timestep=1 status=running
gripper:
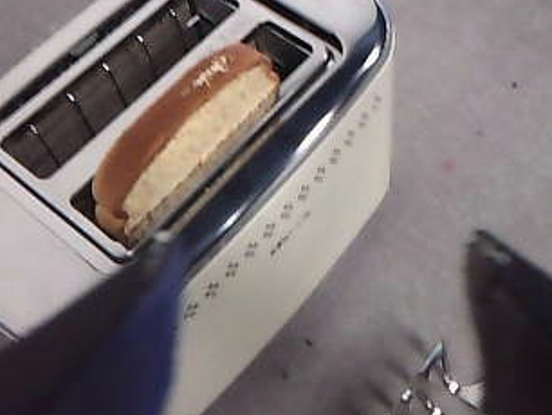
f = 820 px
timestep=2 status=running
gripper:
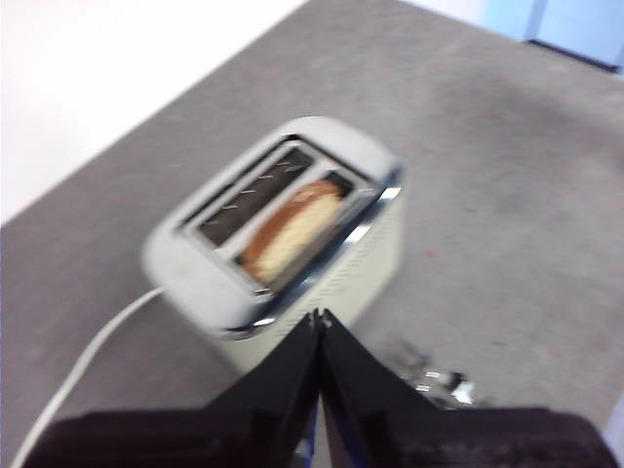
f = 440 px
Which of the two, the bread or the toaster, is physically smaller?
bread

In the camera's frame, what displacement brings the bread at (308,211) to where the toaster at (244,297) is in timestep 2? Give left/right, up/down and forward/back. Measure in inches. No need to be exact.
left by 2, then down by 3, then back by 0

